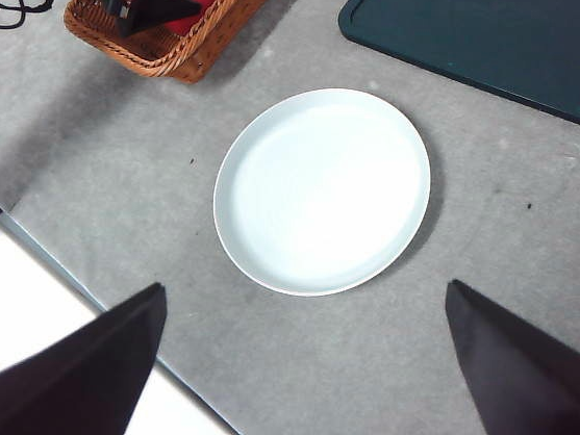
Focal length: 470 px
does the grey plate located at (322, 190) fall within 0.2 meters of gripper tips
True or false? false
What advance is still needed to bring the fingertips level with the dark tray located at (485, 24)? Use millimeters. about 336 millimeters
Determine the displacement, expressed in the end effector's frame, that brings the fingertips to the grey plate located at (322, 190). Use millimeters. 14 millimeters to the right, 79 millimeters down, 267 millimeters forward
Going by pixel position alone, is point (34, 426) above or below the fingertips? below
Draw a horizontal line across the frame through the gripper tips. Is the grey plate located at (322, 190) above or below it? above
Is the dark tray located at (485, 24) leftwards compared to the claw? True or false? false
